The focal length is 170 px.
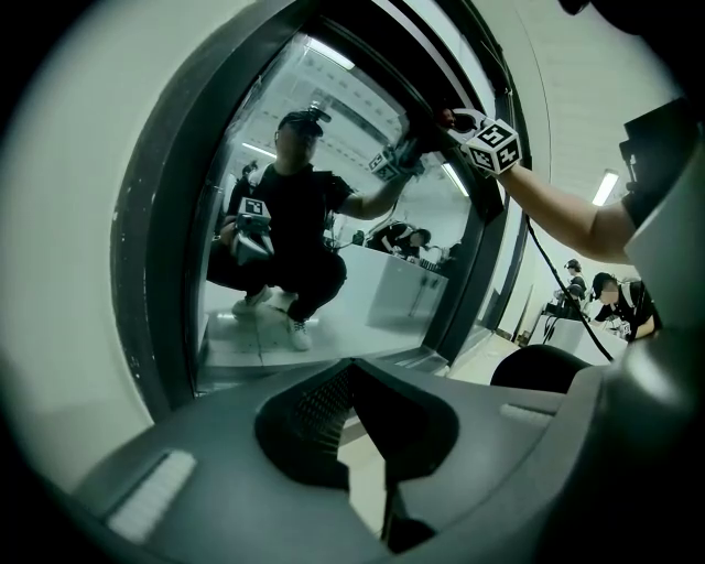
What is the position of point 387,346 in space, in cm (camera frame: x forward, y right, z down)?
(106.8, 23.5, 44.9)

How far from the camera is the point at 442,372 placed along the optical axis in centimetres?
65.9

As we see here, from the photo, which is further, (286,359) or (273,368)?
(286,359)

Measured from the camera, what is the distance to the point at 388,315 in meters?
1.343

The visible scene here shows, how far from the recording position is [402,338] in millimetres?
1236

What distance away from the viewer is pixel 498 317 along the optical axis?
1598 millimetres

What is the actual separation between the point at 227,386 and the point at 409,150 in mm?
754

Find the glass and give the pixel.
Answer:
(332, 288)

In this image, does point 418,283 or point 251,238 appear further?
point 418,283

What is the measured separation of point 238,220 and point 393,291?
3.734 feet

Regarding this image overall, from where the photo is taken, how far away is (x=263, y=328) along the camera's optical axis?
80.2cm

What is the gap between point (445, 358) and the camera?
2.357 feet

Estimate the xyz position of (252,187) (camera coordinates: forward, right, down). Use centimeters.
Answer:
(61.4, -43.8, -40.8)

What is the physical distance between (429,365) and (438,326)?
204 mm

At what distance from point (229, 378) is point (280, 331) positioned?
0.573 m

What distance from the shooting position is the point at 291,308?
2.796 feet

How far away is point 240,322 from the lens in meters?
0.771

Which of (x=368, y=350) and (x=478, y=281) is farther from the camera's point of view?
(x=368, y=350)
